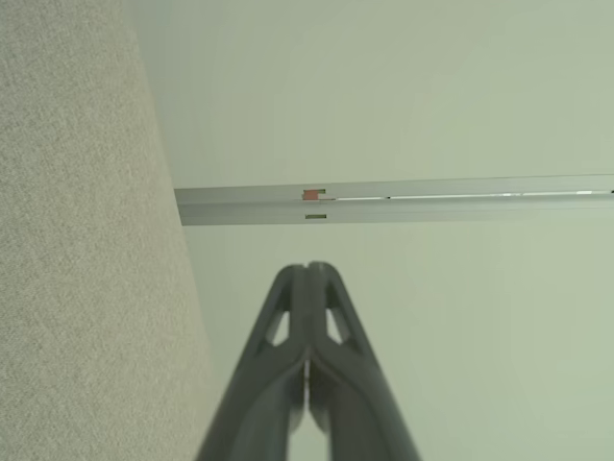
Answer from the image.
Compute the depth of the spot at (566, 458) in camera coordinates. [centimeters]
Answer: 107.8 centimeters
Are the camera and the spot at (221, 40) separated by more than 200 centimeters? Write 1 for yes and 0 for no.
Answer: 0
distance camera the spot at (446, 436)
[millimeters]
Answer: 1059 millimeters
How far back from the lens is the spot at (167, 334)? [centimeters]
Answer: 43.5 centimeters
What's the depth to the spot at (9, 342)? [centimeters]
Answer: 21.8 centimeters
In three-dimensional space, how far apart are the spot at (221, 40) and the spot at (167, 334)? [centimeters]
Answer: 42.7 centimeters
